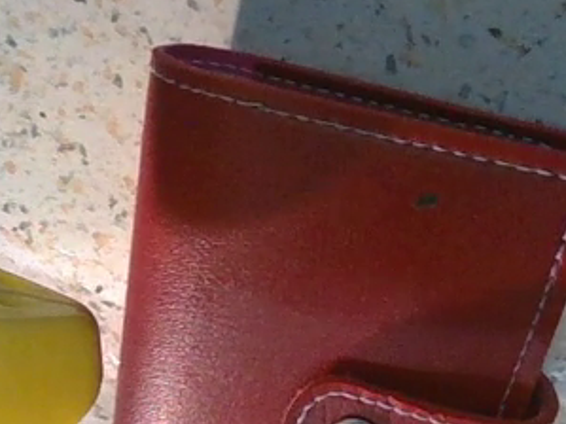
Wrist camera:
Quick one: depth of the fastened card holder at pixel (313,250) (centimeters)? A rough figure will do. 11 centimeters
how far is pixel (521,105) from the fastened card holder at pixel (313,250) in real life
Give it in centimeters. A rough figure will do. 4 centimeters
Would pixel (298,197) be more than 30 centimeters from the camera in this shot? no
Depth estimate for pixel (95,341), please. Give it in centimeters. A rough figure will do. 11 centimeters
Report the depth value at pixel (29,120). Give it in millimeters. 155 millimeters
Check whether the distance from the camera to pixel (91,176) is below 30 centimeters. yes
